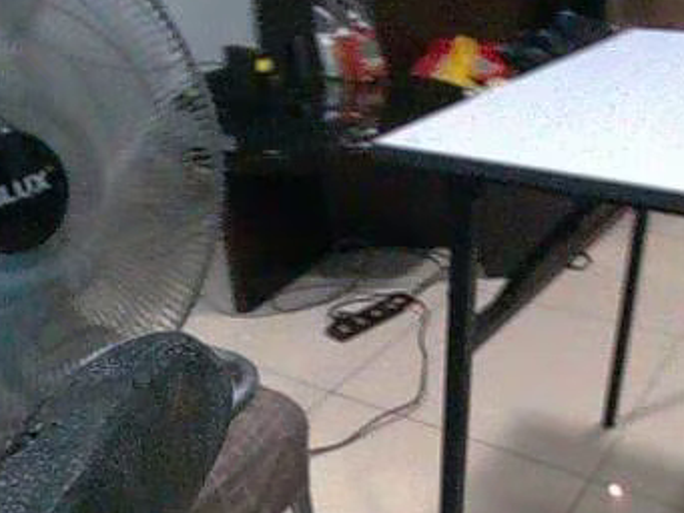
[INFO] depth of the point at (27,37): 0.605 m
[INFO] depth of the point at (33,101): 0.603 m
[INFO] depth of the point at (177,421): 0.086 m
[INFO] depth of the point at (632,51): 0.975 m
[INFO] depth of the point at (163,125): 0.672 m
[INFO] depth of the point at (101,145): 0.643 m
